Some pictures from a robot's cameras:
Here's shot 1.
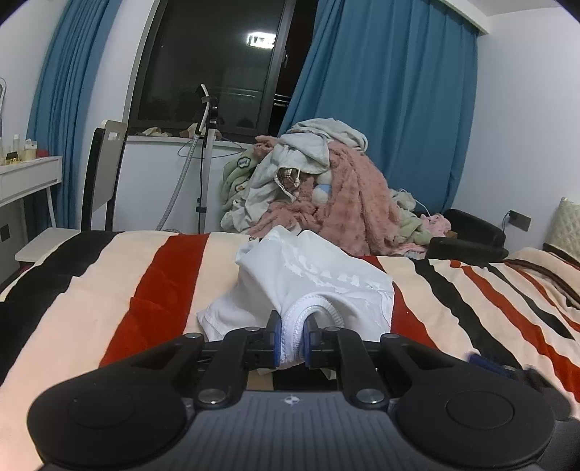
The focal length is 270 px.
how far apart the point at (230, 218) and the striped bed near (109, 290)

About 0.93 m apart.

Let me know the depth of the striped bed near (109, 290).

Somewhere near 0.34 m.

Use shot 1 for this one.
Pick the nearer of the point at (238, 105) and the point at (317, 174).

The point at (317, 174).

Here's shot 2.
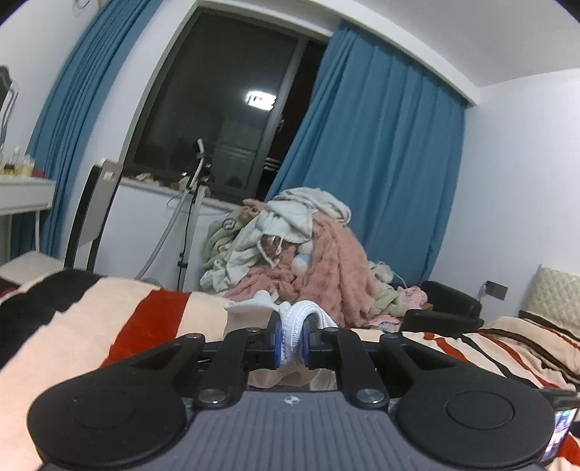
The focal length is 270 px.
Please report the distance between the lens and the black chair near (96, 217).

Around 0.92 m.

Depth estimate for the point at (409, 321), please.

Maybe 1.22 m.

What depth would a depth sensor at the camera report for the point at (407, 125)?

I'd say 1.77 m.

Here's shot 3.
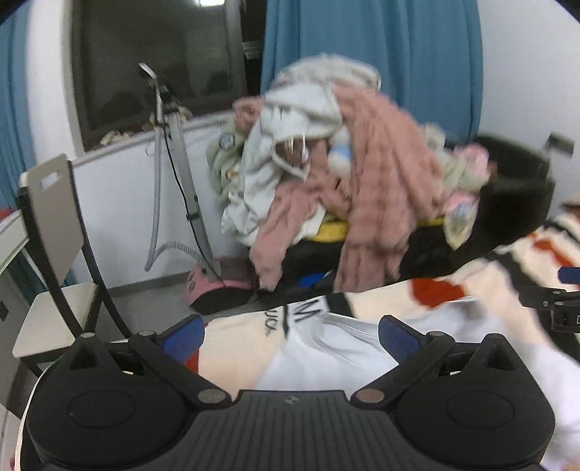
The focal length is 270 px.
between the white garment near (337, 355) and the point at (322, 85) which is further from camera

The point at (322, 85) is the farther one.

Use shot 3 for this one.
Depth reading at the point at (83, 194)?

About 1.01 m from the camera.

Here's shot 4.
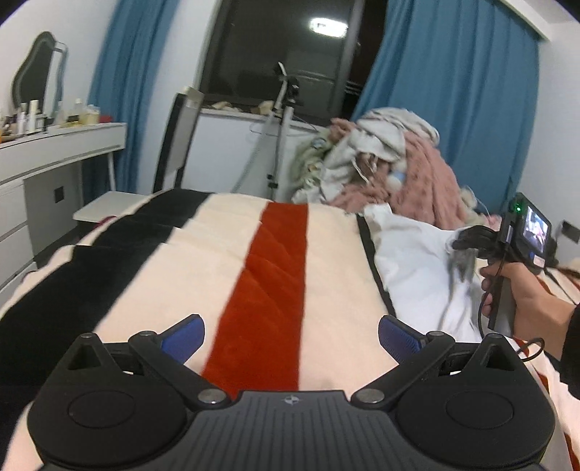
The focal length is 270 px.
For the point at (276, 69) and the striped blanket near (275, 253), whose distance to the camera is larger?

That would be the point at (276, 69).

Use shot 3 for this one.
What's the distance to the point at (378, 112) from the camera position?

It's roughly 0.67 m from the lens.

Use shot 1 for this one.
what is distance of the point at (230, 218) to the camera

I'd say 1.24 m.

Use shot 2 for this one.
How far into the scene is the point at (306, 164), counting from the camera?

I'd say 1.64 m.

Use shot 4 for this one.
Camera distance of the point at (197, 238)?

Approximately 0.40 m.

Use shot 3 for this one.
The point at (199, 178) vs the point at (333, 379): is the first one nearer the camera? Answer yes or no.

No

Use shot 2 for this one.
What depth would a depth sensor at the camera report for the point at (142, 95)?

Looks like 1.33 m.

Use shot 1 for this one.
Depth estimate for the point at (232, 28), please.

I'd say 1.27 m.

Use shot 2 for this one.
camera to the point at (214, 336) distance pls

The camera is 0.46 m from the point at (214, 336).

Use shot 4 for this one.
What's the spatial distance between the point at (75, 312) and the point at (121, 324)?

Looks like 0.05 m.

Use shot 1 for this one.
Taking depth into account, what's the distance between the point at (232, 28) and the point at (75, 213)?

My estimate is 1.58 m.

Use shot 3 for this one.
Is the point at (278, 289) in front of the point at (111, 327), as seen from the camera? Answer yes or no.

Yes

